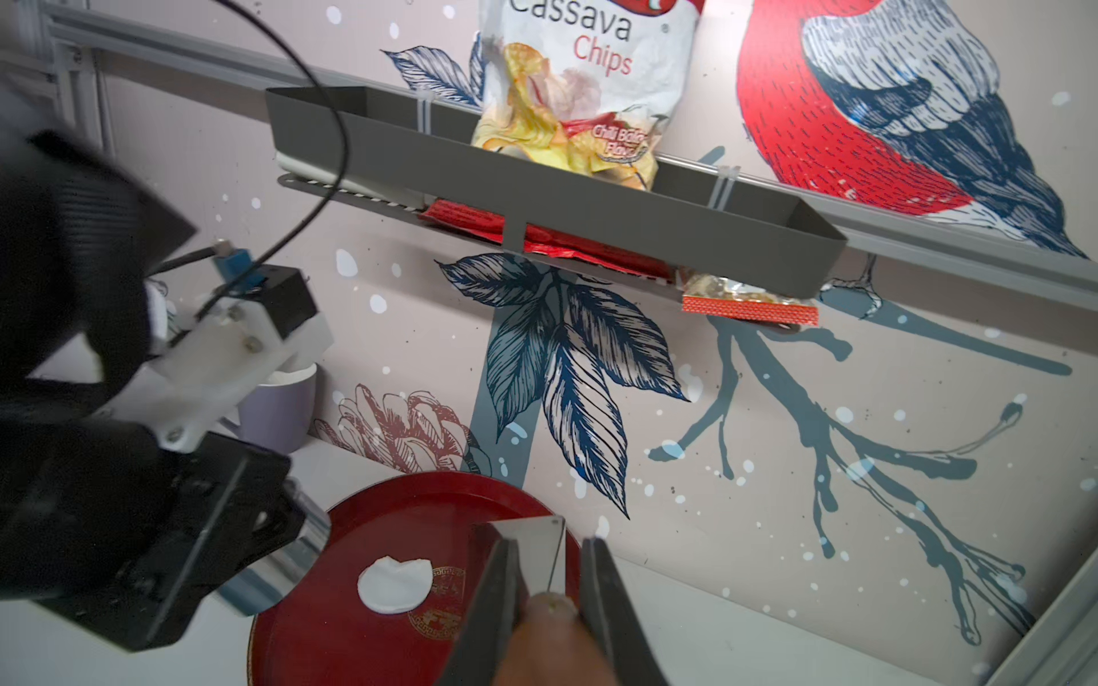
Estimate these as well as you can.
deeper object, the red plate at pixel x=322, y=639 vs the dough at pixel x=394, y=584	The dough
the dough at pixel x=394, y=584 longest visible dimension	3 in
